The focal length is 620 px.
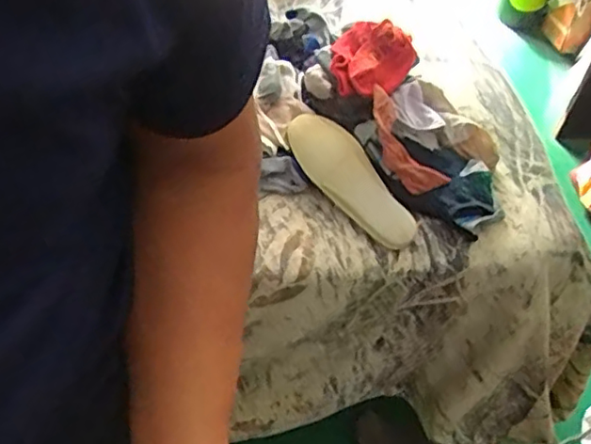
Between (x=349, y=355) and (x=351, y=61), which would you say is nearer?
(x=351, y=61)

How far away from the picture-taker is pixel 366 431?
1386 mm

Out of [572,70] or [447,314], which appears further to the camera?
[572,70]

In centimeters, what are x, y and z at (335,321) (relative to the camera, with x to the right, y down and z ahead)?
(5.9, 14.7, 91.4)

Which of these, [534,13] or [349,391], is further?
[534,13]

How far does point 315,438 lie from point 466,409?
1.254ft

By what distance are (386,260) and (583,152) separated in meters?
1.439

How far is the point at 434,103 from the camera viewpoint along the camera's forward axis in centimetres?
93.6

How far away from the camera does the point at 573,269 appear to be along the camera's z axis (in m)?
0.967

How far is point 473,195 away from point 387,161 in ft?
0.425

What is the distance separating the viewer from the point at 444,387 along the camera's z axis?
1.120 meters

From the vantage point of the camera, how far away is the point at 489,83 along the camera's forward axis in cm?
106.5

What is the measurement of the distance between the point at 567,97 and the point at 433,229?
152.2cm

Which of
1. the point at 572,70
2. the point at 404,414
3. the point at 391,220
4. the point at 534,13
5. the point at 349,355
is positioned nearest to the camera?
the point at 391,220

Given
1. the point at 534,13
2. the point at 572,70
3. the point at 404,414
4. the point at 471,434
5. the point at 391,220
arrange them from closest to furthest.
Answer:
the point at 391,220 < the point at 471,434 < the point at 404,414 < the point at 572,70 < the point at 534,13

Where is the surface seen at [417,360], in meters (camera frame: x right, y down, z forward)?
(0.210, 0.239, 1.065)

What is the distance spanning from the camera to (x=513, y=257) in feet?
2.858

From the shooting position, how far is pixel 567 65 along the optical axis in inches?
88.30

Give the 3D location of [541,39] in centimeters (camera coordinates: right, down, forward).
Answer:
(98.3, -73.1, 246.9)

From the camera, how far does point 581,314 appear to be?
99.8 centimetres

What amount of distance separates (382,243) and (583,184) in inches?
52.79

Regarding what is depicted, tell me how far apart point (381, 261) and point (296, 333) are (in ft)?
0.588

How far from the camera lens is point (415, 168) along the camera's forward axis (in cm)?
86.8
